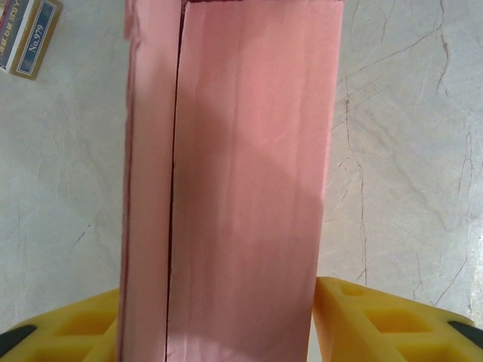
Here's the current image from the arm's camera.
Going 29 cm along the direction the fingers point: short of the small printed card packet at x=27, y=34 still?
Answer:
no
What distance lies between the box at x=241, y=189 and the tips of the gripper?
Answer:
roughly 3.9 cm
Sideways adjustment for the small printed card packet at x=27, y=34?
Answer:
14.0 cm left
